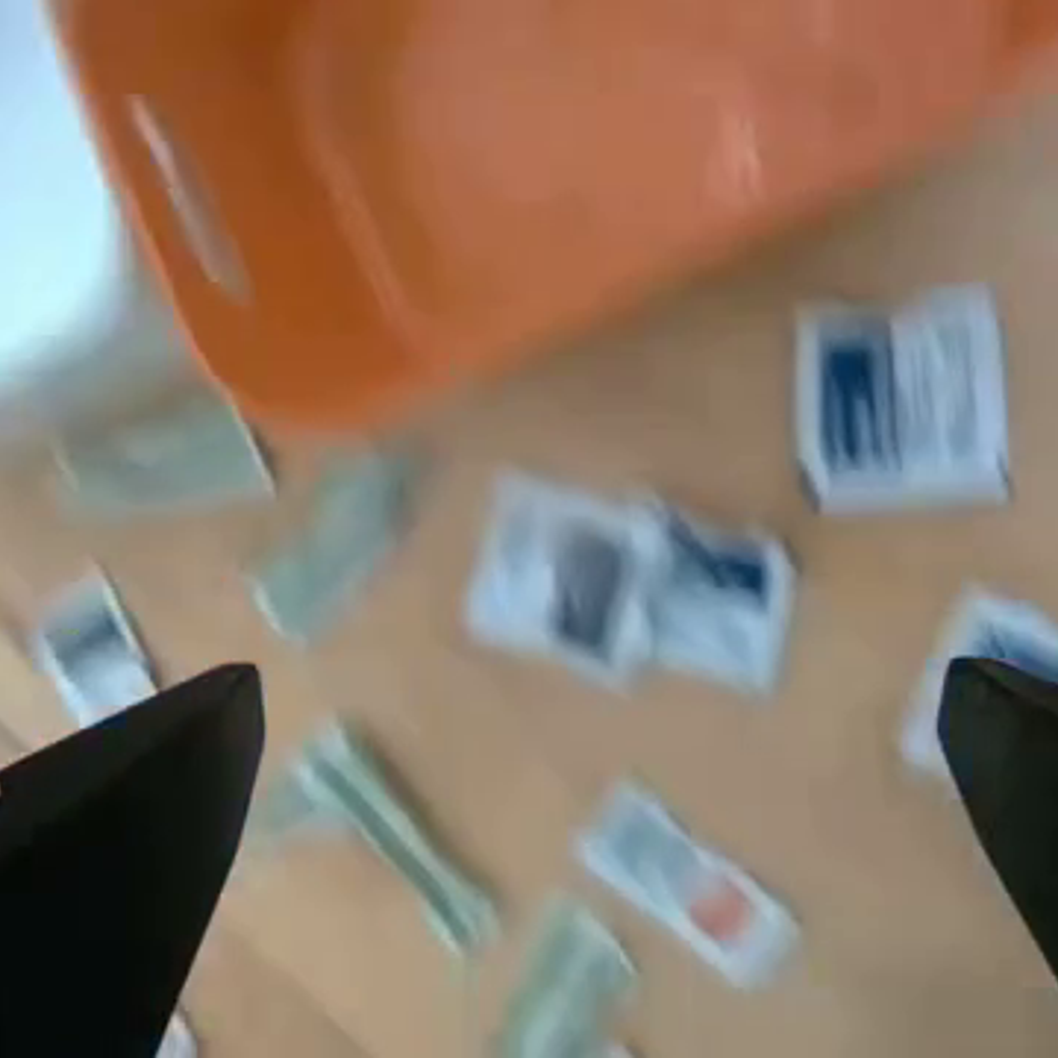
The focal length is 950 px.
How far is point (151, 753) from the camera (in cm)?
8.1
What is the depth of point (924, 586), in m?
0.24
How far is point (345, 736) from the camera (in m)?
0.33
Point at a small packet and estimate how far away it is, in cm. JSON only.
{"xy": [668, 877], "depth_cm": 28.6}
